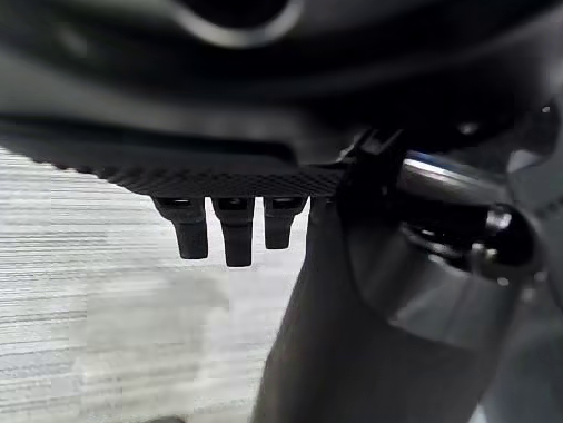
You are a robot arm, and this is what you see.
Question: Farther one, the point at (353, 259) or the point at (3, 350)? Reply in plain English.
Answer: The point at (3, 350) is further away.

Question: What distance is there between the point at (208, 180) and the point at (353, 259), in metres? A rough figure will do. Reply in plain English.
Answer: Just about 0.04m.

Question: how far away is the point at (223, 397) from the camera in this shot
Use metres. A rough figure will do. Reply in plain English.
Answer: About 0.55m from the camera.

